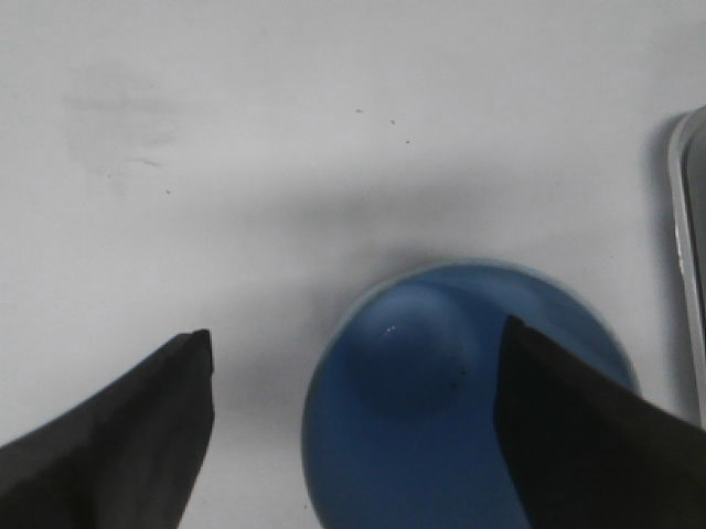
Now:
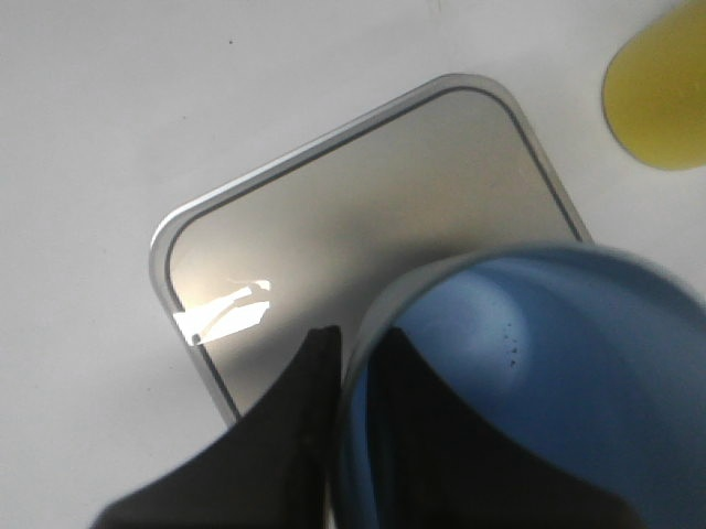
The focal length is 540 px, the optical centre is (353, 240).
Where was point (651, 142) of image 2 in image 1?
out of view
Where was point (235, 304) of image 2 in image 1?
out of view
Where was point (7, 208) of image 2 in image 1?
[520, 46]
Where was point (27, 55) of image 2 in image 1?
out of view
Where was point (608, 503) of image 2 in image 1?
on the gripper
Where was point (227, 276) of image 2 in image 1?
out of view
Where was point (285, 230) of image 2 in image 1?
out of view
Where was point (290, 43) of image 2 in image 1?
out of view
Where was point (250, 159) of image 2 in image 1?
out of view
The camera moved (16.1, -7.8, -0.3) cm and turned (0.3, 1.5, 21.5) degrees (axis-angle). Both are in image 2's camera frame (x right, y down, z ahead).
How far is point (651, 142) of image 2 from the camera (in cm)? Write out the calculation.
Same point in image 1: out of view, so can't triangulate
Depth by eye: about 22.2 cm
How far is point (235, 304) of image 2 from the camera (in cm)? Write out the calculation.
Same point in image 1: out of view, so can't triangulate
Depth by eye: about 18.3 cm
